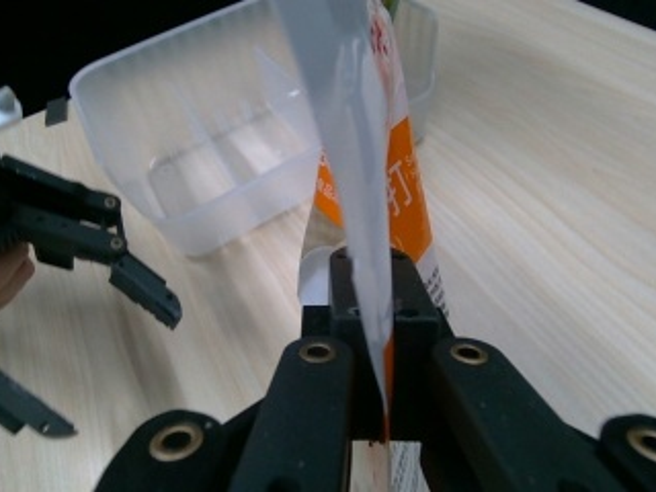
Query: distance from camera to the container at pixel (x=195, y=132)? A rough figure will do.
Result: 39cm.
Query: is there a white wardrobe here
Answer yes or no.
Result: No.
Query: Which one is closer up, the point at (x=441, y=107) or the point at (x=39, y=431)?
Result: The point at (x=39, y=431).
